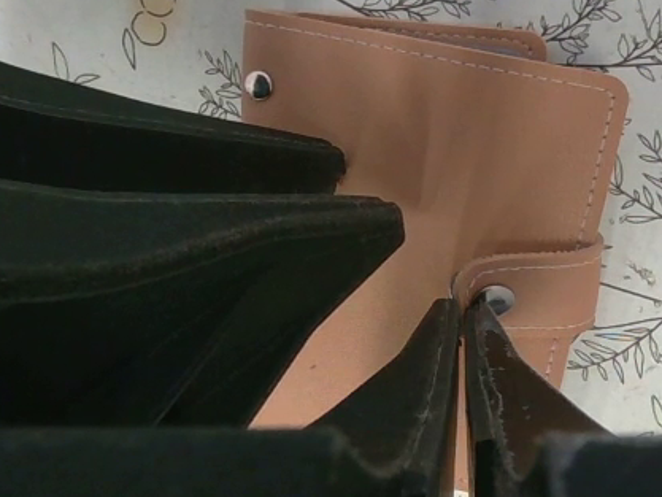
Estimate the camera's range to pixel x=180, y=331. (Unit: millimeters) 113 millimeters.
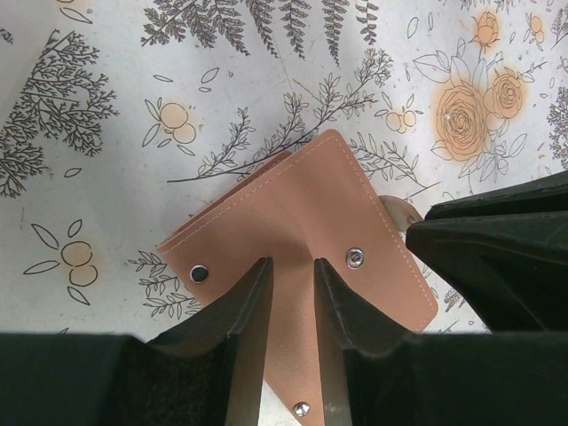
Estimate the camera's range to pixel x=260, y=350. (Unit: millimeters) 117 millimeters.
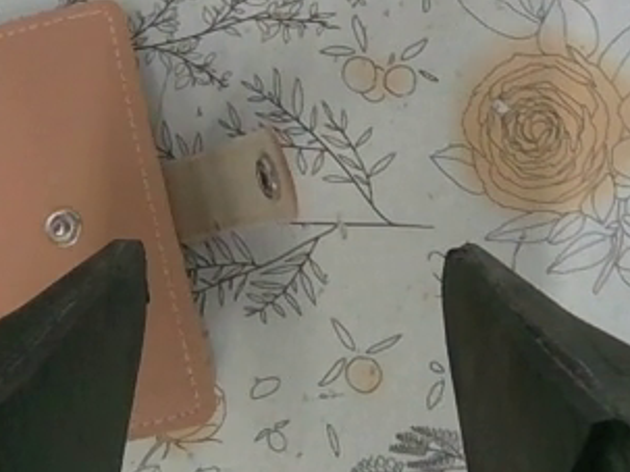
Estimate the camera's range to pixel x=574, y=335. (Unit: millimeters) 103 millimeters.
